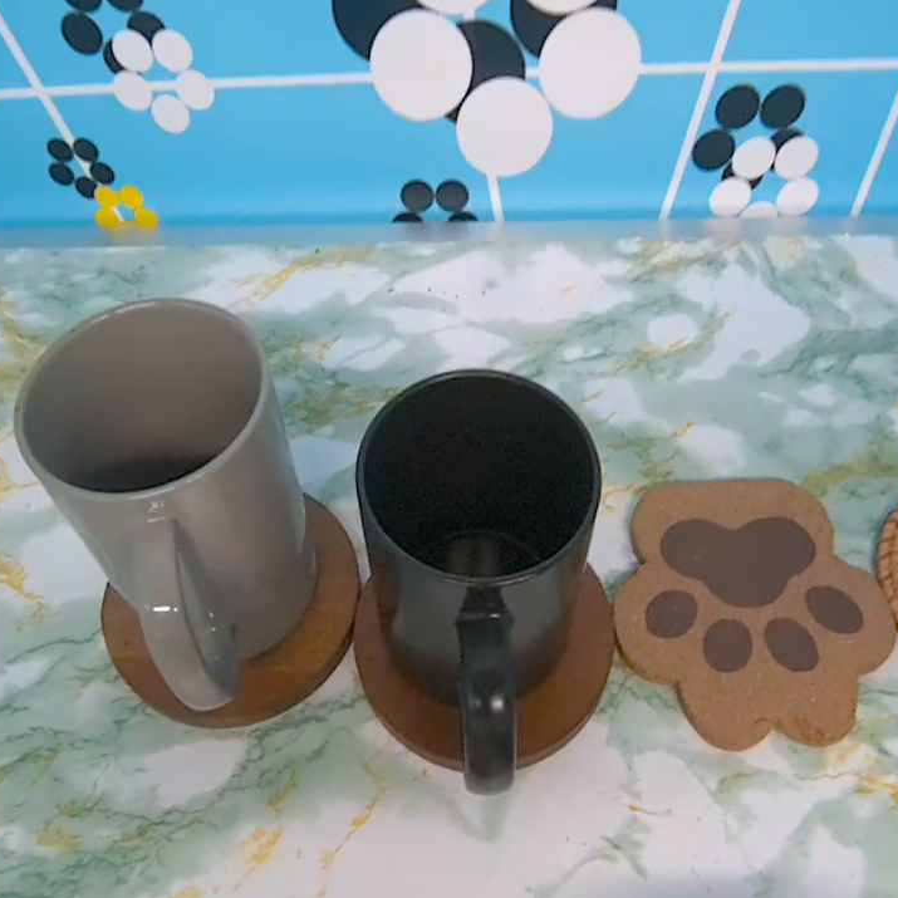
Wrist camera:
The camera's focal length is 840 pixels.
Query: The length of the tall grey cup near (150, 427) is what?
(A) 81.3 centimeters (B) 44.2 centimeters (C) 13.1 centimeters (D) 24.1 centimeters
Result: C
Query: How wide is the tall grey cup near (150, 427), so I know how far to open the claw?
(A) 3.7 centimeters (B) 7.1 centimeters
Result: B
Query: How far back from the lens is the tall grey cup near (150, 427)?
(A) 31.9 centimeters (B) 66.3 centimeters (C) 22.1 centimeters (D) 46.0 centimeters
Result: A
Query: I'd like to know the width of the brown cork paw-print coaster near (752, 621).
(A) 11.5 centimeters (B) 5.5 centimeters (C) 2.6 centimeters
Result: A
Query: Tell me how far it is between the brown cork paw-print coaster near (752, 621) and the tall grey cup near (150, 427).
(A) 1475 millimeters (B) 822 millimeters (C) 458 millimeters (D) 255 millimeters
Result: D
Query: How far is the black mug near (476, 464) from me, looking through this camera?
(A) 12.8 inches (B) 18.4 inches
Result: A
